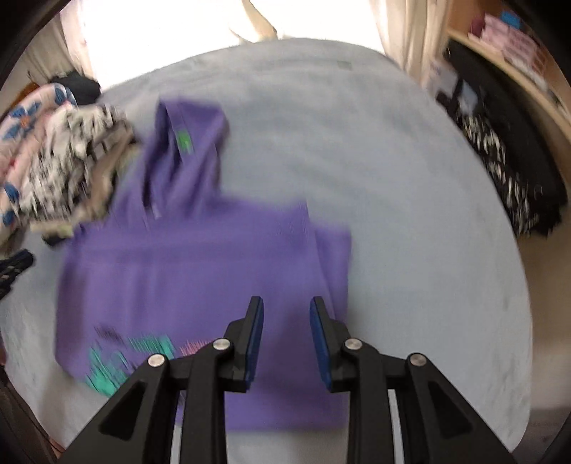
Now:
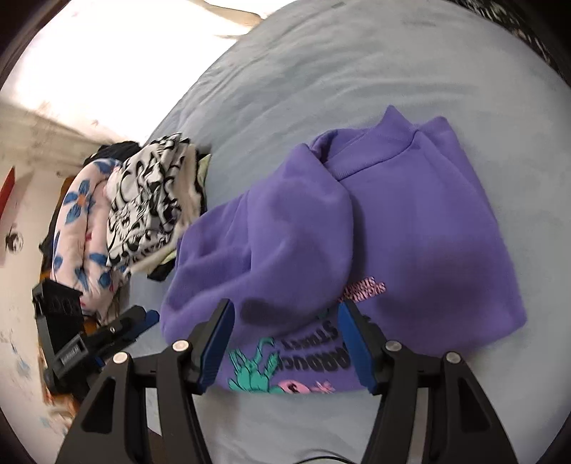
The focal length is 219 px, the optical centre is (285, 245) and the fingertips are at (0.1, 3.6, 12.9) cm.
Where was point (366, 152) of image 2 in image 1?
[256, 232]
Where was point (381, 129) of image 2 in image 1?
[282, 217]
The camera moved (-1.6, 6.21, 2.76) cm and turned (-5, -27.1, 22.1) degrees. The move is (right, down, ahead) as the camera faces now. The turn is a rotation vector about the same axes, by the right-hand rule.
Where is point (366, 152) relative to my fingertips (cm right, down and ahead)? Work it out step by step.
Match in image 1: (256, 232)
Lens distortion: too large to triangulate
Depth by eye ≈ 23.4 cm
Right of the camera ≈ 9.7 cm
Down from the camera ≈ -11.2 cm
From the fingertips = (right, down, depth) − fingertips = (9.7, -11.2, 23.4) − (0.1, 3.6, 12.9) = (9.6, -14.8, 10.5) cm
Would the fingertips close on that exact spot? no
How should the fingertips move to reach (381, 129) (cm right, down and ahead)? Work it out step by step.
Match in image 1: (282, 217)
Lens distortion: too large to triangulate
Depth by eye ≈ 21.6 cm
Right of the camera ≈ 11.4 cm
Down from the camera ≈ -13.8 cm
From the fingertips = (right, down, depth) − fingertips = (11.4, -13.8, 21.6) − (0.1, 3.6, 12.9) = (11.3, -17.4, 8.7) cm
Would the fingertips close on that exact spot? no
